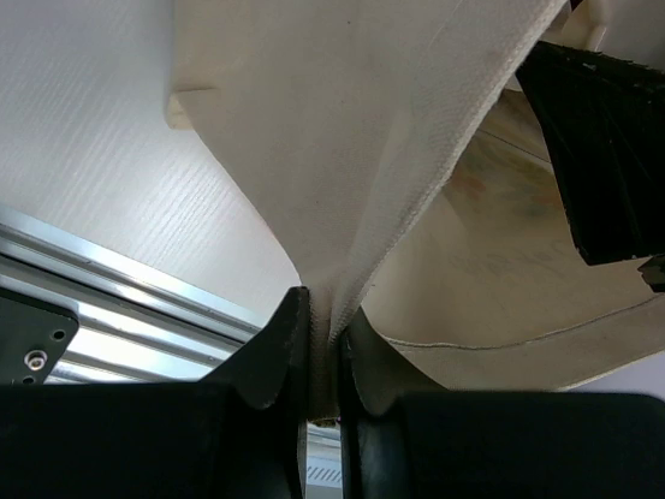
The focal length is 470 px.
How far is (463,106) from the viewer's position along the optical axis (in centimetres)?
9.5

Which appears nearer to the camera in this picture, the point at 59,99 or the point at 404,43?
the point at 404,43

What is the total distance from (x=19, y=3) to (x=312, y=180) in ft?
0.633

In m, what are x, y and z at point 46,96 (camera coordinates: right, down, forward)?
(-0.157, -0.084, 0.249)

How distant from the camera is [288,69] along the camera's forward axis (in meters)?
0.180

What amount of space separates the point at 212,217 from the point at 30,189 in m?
0.114

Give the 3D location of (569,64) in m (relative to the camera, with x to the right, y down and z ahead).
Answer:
(0.073, -0.057, 0.145)

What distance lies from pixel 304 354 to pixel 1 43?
0.776 ft

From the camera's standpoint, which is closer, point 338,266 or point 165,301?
point 338,266

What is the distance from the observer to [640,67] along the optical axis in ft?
0.444

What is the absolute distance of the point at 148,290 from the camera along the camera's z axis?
340 millimetres

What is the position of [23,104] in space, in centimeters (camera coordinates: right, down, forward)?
(-16.8, -7.9, 24.6)

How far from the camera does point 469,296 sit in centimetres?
25.4

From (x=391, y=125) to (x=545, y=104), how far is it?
0.067 m

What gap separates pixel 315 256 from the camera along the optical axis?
0.143 metres

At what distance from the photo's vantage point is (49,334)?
312mm

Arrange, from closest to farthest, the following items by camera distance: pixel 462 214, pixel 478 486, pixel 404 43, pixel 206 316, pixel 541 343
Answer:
pixel 478 486
pixel 404 43
pixel 541 343
pixel 462 214
pixel 206 316

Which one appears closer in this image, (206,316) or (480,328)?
(480,328)

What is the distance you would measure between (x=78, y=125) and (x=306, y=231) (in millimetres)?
190

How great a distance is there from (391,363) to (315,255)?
57mm

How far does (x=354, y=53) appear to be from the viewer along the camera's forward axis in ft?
0.474

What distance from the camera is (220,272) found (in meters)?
0.362

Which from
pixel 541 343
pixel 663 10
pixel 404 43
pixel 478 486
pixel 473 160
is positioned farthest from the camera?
pixel 473 160
